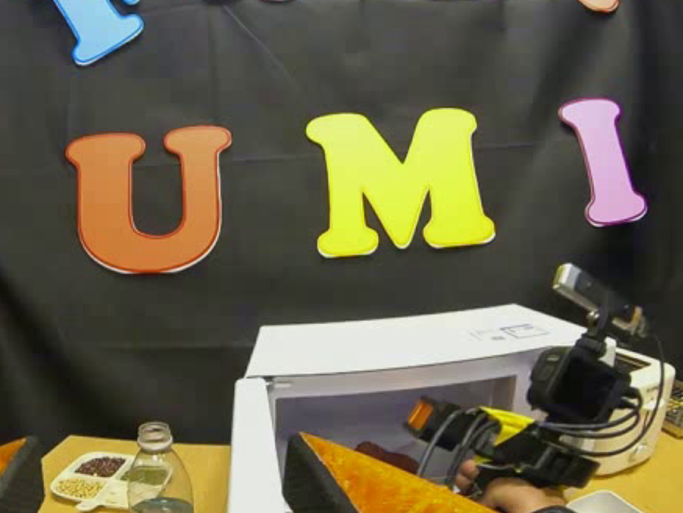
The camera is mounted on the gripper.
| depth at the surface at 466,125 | 97 centimeters |
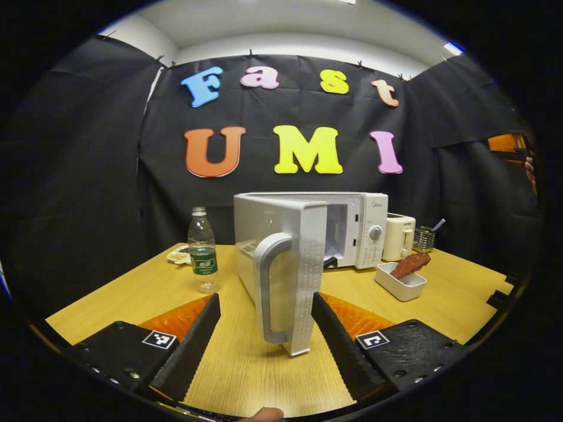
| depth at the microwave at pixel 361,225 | 47 centimeters |
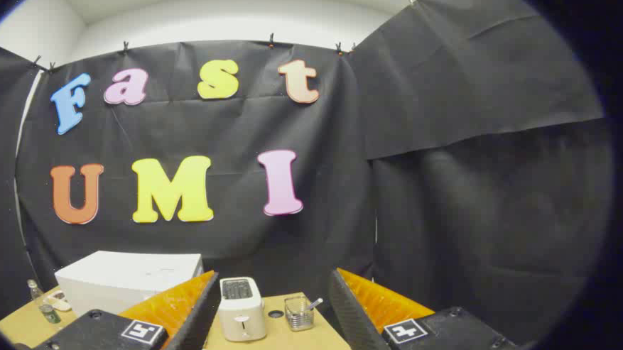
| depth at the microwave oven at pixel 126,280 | 37 centimeters |
